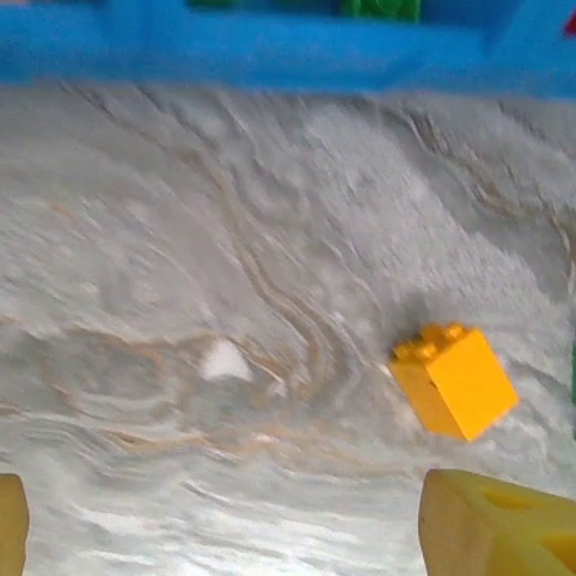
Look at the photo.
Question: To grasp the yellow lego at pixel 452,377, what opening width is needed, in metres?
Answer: 0.042 metres

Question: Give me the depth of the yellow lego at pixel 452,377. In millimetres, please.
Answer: 254 millimetres

